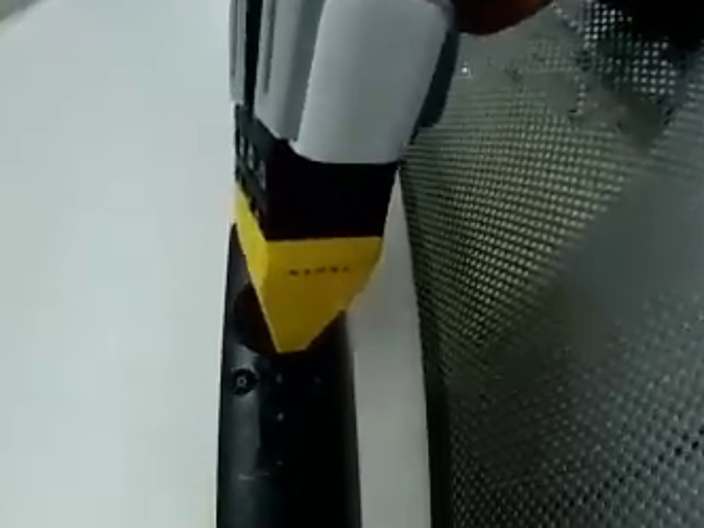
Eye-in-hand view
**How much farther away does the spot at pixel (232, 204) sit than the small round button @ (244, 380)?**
about 6.4 cm

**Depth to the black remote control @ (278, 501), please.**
about 10.0 cm

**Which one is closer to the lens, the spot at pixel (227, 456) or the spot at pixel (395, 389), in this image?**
the spot at pixel (227, 456)

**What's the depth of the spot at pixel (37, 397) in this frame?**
about 12.7 cm

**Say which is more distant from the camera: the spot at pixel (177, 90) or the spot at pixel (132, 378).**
the spot at pixel (177, 90)

